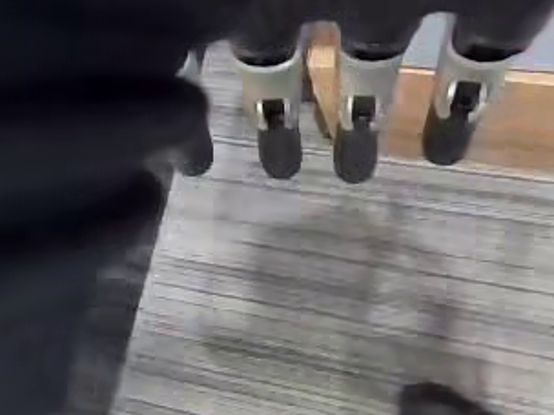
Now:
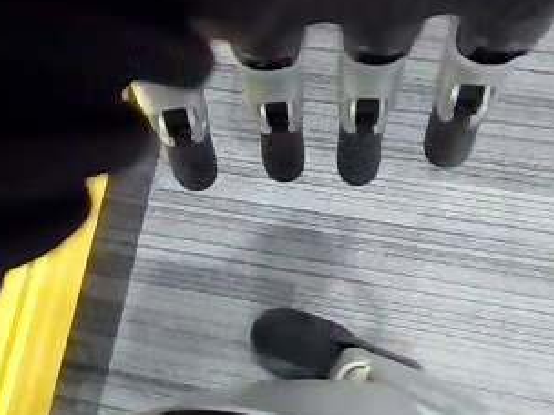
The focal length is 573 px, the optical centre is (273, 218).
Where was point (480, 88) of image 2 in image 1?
on the gripper
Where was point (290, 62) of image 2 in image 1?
on the gripper
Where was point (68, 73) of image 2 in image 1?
on the gripper
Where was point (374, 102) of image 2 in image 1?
on the gripper
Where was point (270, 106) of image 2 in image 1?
on the gripper
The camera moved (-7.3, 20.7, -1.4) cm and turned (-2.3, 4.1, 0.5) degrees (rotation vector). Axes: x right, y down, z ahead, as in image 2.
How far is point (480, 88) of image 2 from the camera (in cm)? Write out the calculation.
Same point in image 1: it moves with the camera, so can't triangulate
Depth ≈ 15.0 cm
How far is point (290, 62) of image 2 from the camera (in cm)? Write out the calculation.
Same point in image 1: it moves with the camera, so can't triangulate
Depth ≈ 13.7 cm
